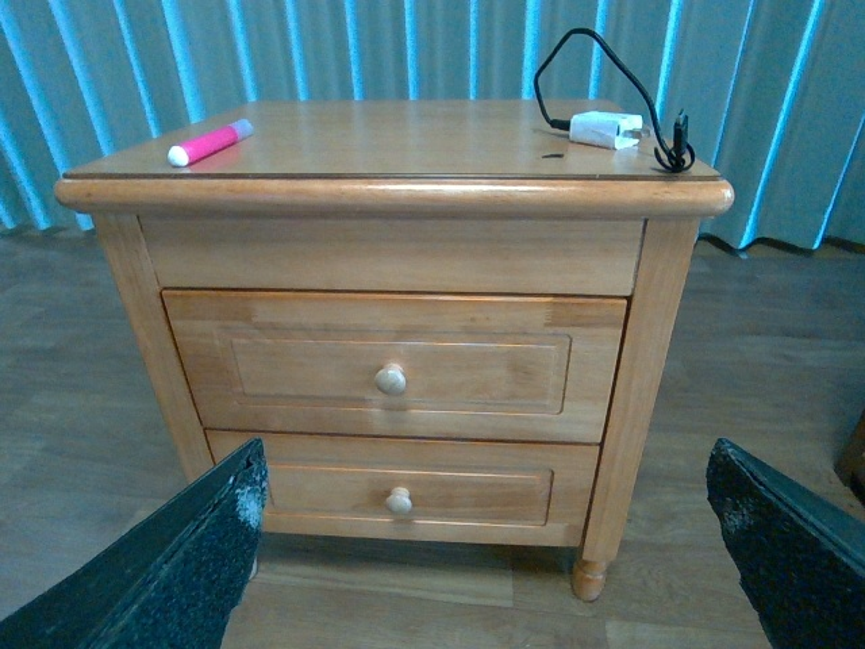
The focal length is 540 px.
How far must the jaws travel forward to reach the level of the drawer seen at (298, 363) (inches)?
Answer: 12.1
sideways offset the drawer seen at (298, 363) vs gripper
[inches] Count right as positive.
Answer: -4.9
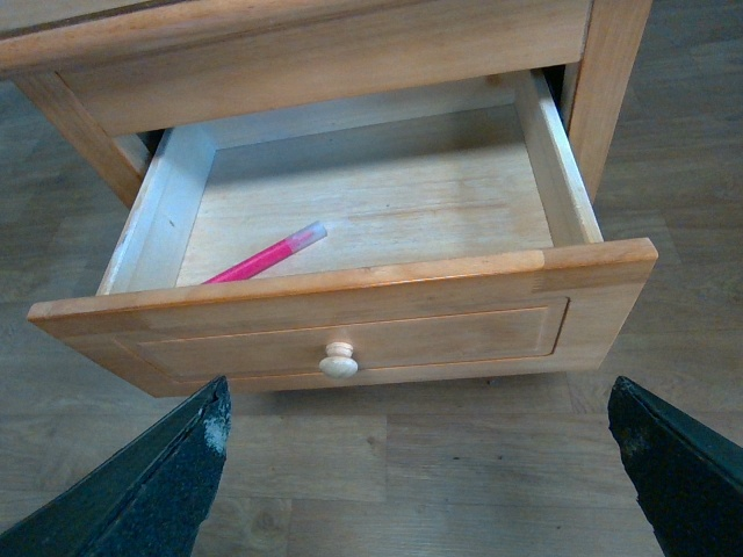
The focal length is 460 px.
How far must the jaws travel forward to reach the level of the open drawer seen at (348, 306) (inches)?
Answer: 5.9
sideways offset the open drawer seen at (348, 306) vs gripper
[inches] Positive means right.
Answer: -0.9
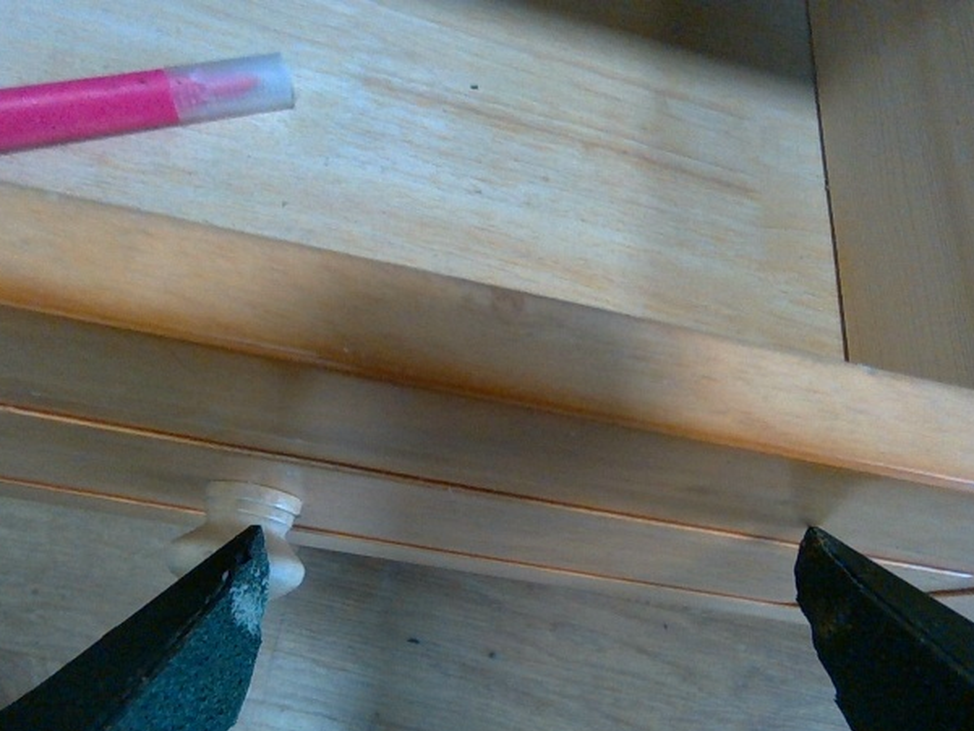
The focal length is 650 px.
How far must the jaws travel forward to reach the level of the marker seen at (104, 109) (inches)?
Answer: 4.6
sideways offset the marker seen at (104, 109) vs gripper
[inches] Positive means right.
Answer: -4.3
